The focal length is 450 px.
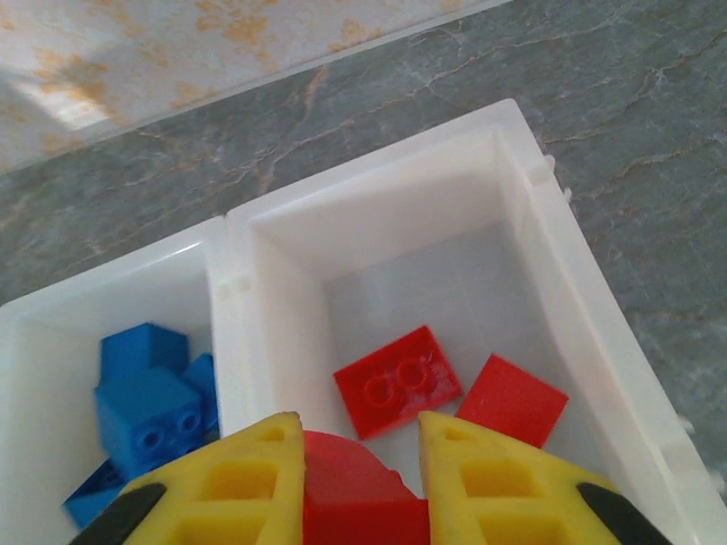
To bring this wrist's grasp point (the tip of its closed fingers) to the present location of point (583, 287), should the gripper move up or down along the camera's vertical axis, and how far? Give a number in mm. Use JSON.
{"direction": "up", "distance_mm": 30}

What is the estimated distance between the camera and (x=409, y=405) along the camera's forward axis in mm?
189

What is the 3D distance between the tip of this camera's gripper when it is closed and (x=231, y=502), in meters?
0.039

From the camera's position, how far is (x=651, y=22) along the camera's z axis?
242 mm

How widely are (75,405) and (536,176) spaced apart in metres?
0.228

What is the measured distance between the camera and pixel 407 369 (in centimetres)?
19.4

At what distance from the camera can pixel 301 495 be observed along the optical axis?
0.201 feet

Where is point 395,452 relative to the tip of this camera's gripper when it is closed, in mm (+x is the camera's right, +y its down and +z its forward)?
(12, 48, 107)

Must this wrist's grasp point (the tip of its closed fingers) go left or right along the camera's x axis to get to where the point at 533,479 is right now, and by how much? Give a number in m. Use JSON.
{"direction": "right", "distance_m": 0.024}

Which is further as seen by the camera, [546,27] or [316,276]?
[546,27]

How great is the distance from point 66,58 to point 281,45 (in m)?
0.156

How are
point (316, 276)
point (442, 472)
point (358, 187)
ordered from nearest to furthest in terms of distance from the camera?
point (442, 472) → point (358, 187) → point (316, 276)

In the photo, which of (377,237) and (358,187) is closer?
(358,187)

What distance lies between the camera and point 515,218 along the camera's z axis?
18.3 cm

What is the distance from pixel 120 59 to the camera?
1.065 feet

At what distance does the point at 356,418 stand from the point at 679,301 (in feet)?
0.488

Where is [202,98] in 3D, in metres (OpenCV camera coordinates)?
(-0.127, -0.132, 0.340)

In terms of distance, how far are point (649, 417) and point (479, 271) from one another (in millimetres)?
111

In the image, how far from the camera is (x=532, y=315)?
0.662 ft

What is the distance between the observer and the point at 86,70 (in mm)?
331

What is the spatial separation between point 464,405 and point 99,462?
178 mm

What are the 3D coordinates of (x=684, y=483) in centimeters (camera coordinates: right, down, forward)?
(7.7, 5.2, 10.7)

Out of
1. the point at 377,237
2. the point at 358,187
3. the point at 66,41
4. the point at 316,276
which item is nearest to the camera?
the point at 358,187

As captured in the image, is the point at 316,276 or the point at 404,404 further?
the point at 316,276

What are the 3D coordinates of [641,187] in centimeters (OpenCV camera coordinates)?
(13.2, -3.9, 21.2)

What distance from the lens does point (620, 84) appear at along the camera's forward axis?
0.768 ft

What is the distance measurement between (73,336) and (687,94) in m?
0.330
